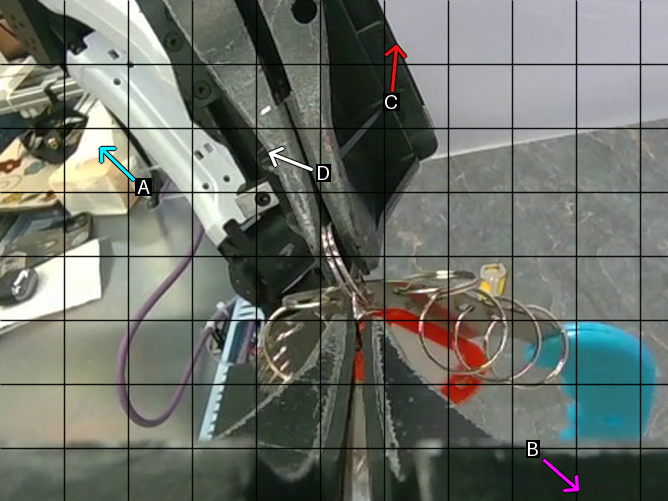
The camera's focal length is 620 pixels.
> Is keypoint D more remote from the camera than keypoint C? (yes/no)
No.
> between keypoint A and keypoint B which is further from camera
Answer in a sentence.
Comparing how far keypoint A and keypoint B are from the camera, the farther is keypoint A.
